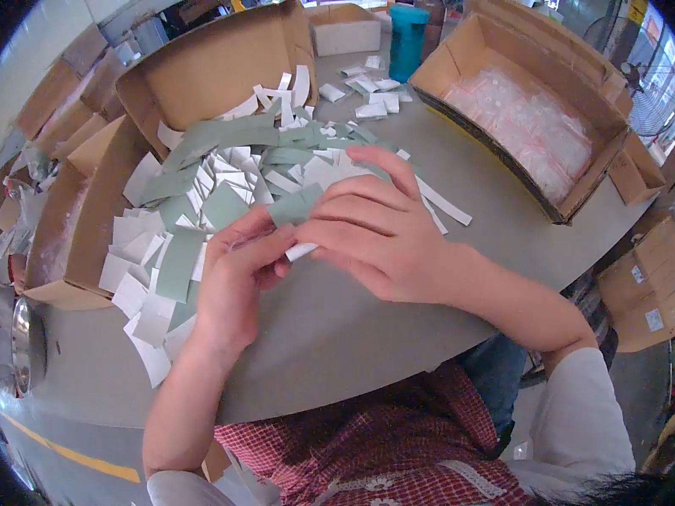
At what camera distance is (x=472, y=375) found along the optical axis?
399 mm

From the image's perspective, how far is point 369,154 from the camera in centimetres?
18.0

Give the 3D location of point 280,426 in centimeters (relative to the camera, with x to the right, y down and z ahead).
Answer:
(-10.4, 30.7, 37.7)

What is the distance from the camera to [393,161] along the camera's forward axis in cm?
18.2

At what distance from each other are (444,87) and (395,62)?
0.126 metres

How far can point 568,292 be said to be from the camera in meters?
0.263

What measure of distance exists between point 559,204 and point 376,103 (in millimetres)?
345

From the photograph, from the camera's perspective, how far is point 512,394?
363 millimetres

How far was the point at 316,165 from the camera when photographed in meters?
0.333

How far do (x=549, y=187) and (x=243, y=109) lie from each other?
0.538m

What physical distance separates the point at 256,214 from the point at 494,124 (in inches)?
15.10

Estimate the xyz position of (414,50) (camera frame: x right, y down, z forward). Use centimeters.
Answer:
(14.7, -39.9, 37.6)

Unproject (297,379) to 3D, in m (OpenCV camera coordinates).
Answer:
(-0.044, 0.135, 0.251)

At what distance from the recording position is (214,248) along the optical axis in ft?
0.647

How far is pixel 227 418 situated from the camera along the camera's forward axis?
0.796 feet

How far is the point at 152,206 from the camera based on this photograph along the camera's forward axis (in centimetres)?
33.1
